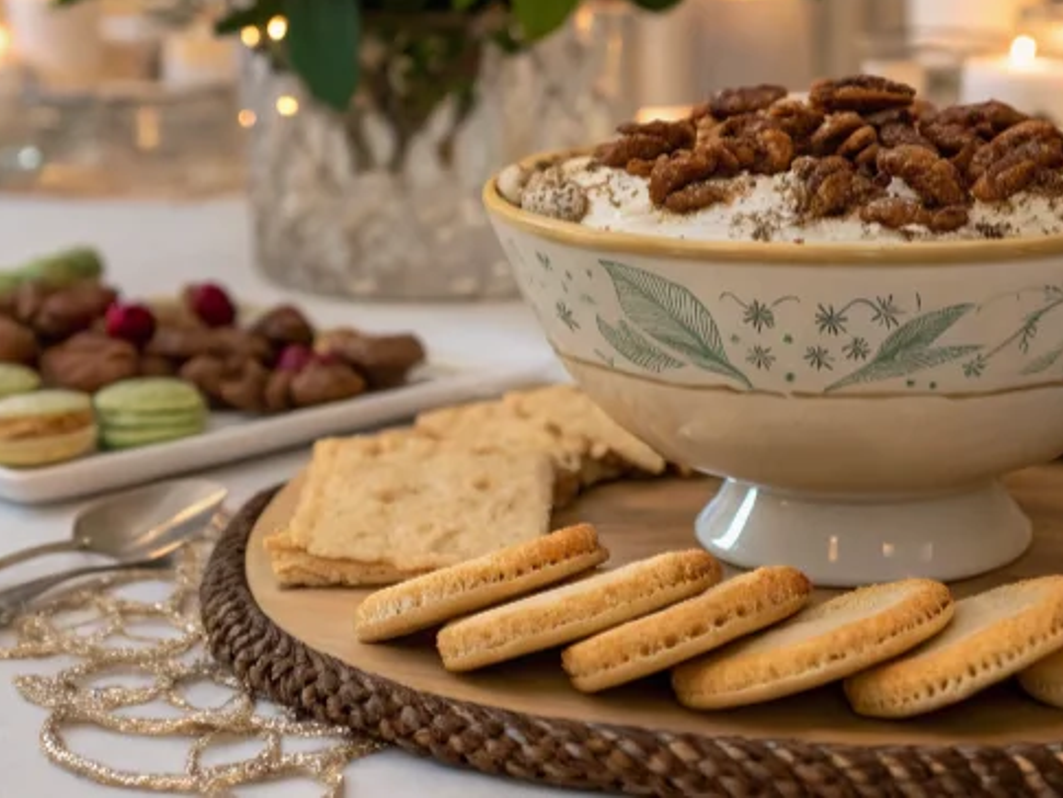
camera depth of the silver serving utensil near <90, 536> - 91.0 centimeters.
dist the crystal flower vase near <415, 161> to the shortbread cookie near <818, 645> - 60.1 centimeters.
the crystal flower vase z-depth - 130.4 centimeters.
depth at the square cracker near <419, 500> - 89.3 centimeters.
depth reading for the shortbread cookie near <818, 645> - 74.2 centimeters.
